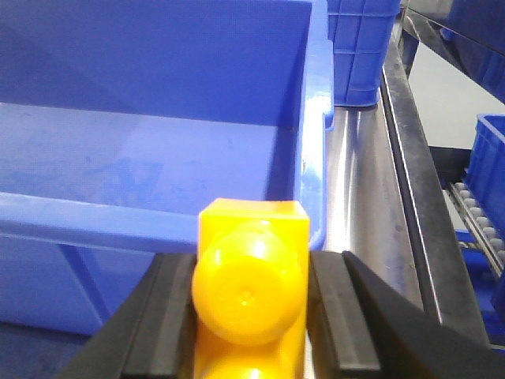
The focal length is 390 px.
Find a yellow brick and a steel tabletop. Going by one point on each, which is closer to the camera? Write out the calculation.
Yellow brick: at (251, 293), depth ≈ 9.1 cm
Steel tabletop: at (371, 198), depth ≈ 44.5 cm
Comparison: 9.1 < 44.5
Closer: yellow brick
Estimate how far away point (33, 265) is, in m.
0.248
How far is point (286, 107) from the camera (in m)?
0.514
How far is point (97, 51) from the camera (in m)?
0.503
